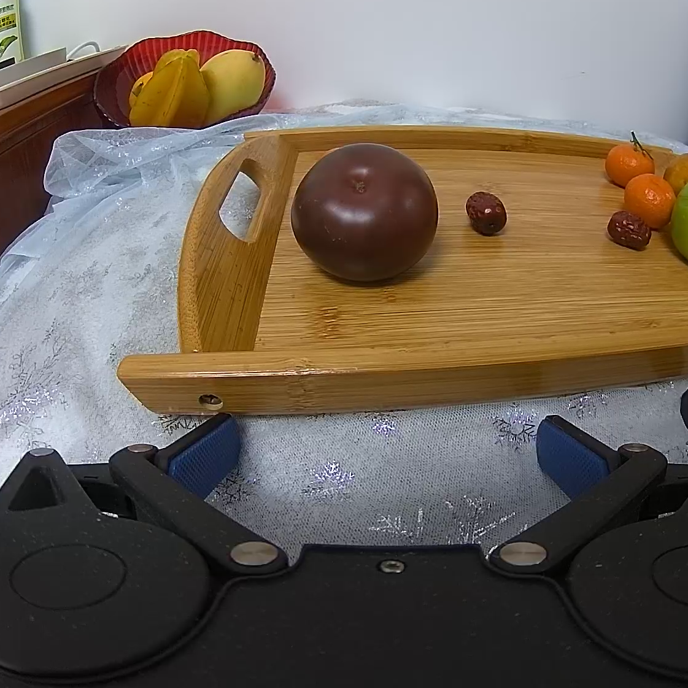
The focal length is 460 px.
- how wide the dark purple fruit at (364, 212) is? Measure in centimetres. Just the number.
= 6.3
